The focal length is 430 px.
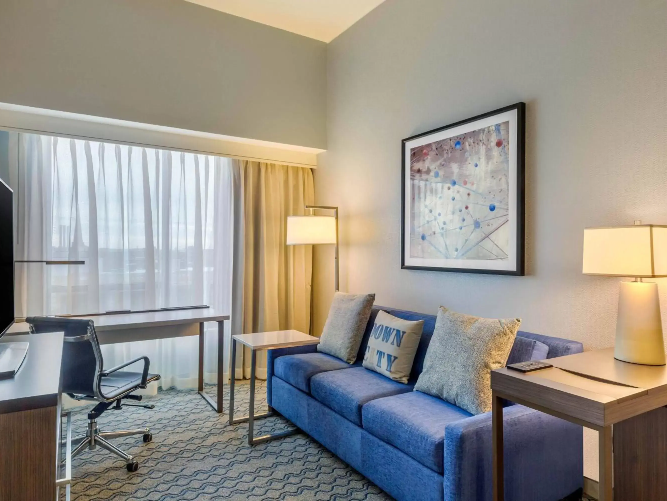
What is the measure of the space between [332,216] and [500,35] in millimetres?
1953

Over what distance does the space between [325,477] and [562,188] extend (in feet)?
6.60

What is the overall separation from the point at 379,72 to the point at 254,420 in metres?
2.92

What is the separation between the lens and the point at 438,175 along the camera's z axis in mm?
3015

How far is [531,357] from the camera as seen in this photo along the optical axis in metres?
2.13

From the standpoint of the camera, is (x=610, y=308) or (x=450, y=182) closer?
(x=610, y=308)

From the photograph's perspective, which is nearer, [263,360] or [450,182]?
[450,182]

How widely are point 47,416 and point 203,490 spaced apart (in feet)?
4.39

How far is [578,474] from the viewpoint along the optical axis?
2127mm

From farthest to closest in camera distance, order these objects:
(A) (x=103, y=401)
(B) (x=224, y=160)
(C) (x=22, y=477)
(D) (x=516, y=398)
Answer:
(B) (x=224, y=160), (A) (x=103, y=401), (D) (x=516, y=398), (C) (x=22, y=477)

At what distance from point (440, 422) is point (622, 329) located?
85 cm

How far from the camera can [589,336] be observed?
7.26ft

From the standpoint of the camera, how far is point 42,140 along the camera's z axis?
327cm

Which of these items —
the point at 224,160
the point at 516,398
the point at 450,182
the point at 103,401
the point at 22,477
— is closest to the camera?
the point at 22,477

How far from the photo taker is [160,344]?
3.81m

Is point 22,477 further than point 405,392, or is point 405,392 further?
point 405,392

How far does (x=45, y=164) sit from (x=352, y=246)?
8.46 ft

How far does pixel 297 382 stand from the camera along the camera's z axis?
9.41ft

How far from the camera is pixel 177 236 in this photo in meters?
3.89

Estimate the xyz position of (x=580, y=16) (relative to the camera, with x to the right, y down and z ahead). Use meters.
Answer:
(1.25, -1.19, 2.24)

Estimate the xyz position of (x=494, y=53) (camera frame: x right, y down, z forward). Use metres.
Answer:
(0.98, -1.20, 2.66)

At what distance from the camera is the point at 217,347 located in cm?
382

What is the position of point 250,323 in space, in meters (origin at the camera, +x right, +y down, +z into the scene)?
(-0.80, 0.69, 4.12)
